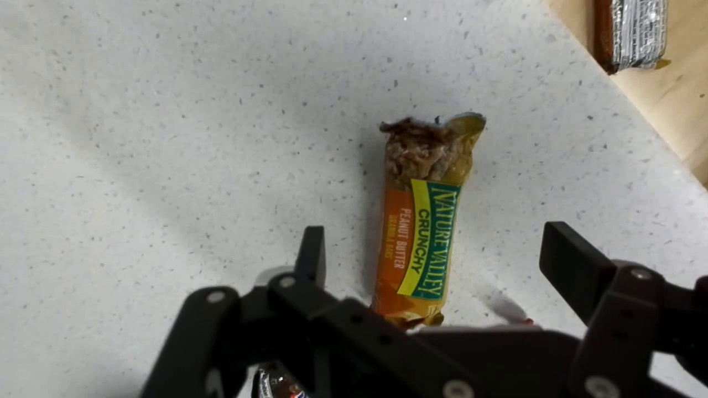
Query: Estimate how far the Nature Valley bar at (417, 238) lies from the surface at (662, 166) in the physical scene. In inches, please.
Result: 4.9 in
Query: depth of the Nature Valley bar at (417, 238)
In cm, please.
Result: 20.6 cm
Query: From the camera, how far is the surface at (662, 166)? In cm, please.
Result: 19.7 cm
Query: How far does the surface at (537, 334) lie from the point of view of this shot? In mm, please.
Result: 93 mm
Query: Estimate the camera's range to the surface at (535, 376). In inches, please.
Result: 3.2 in
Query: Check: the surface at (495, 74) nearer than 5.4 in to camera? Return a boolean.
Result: false
